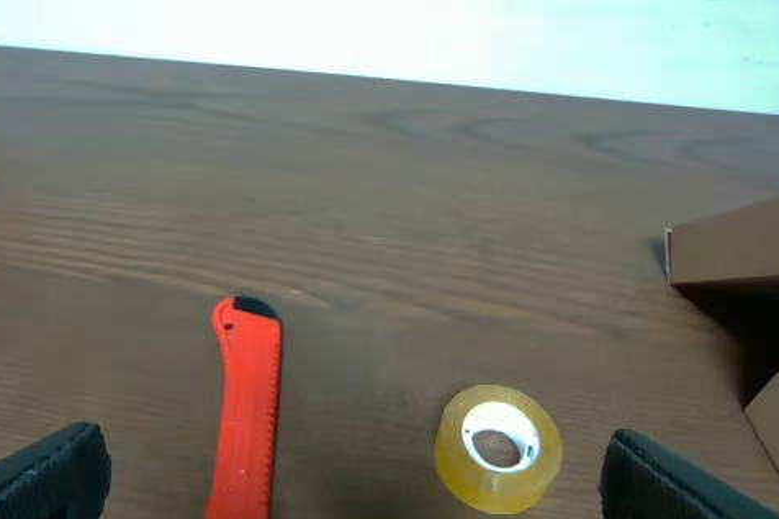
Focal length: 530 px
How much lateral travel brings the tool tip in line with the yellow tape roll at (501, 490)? Right 6.4cm.
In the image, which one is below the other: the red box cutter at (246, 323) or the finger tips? The finger tips.
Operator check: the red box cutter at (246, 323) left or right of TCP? Left.
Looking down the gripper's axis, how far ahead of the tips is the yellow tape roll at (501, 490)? 8.8cm.
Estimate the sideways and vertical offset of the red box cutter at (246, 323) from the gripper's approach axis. Left 5.5cm; down 7.8cm.
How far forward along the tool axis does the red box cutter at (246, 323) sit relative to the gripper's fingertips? 17.0cm.
